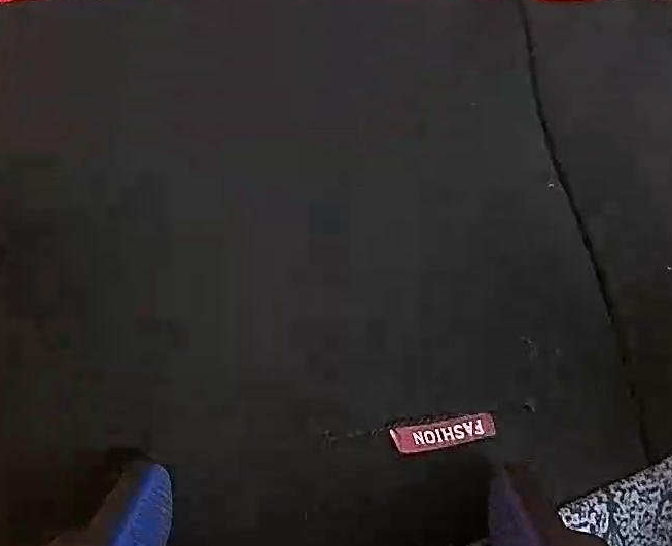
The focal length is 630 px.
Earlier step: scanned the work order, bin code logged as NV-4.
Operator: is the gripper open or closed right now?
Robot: open
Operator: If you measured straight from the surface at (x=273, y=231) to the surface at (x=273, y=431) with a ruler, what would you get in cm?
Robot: About 4.5 cm.
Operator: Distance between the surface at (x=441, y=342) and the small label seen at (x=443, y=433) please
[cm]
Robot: About 2.1 cm.
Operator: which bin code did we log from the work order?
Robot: The logged bin code was NV-4.
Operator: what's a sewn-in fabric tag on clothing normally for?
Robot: showing a brand or design name
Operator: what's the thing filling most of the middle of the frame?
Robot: It's a piece of black fabric with a seam, probably a garment.
